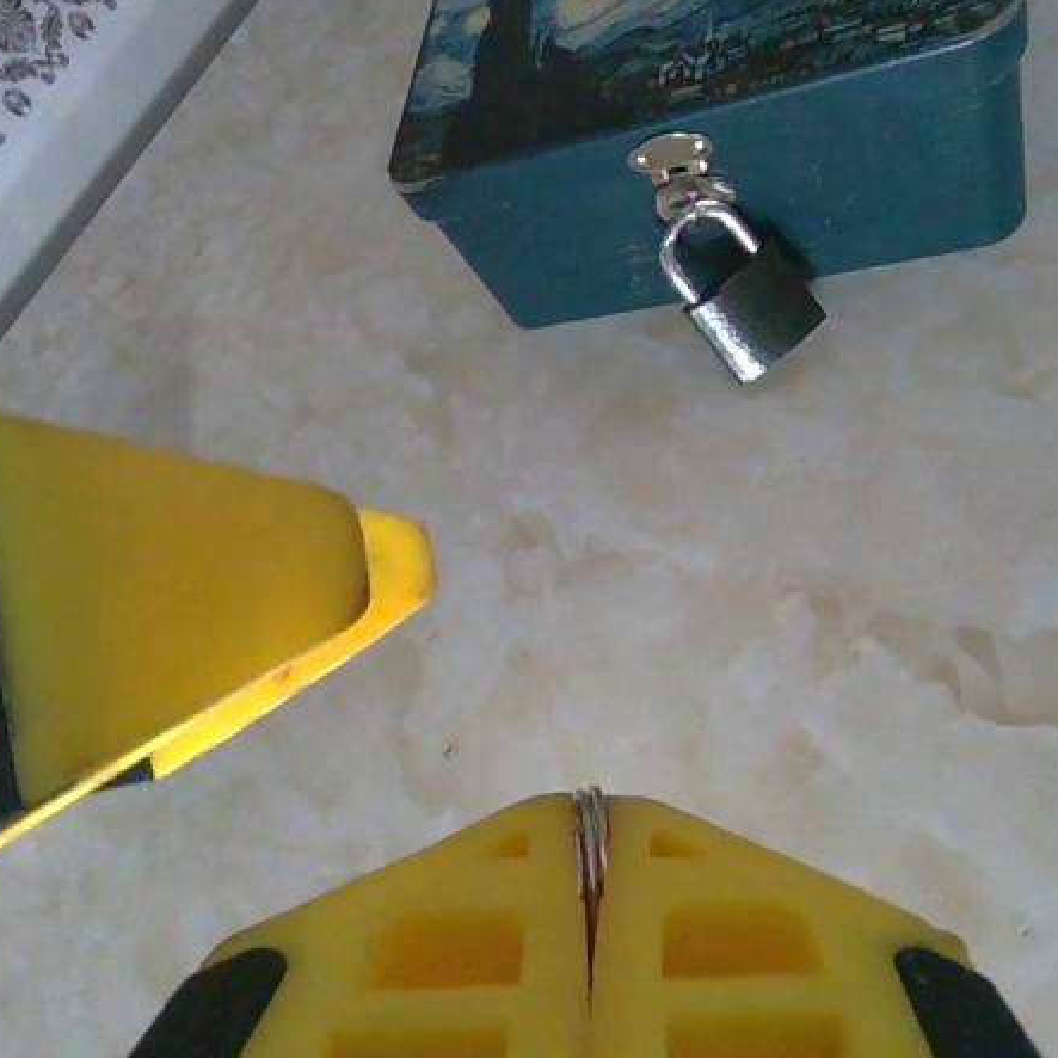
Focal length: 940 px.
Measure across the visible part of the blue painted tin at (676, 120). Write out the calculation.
Physical size: about 17.5 cm
Endpoints: (400, 120), (1020, 120)
Size in the image = 1020 - 400 = 620 px
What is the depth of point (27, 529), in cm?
8.2
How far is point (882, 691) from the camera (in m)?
0.23
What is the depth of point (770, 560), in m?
0.25
